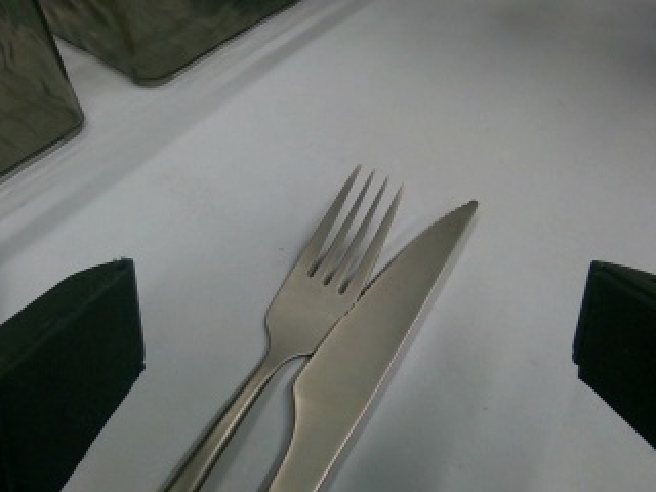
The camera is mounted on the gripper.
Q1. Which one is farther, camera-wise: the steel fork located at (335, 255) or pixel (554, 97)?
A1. pixel (554, 97)

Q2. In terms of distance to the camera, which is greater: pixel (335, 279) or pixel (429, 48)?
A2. pixel (429, 48)

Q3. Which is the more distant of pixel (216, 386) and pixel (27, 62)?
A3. pixel (27, 62)

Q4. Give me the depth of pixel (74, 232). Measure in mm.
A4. 147 millimetres

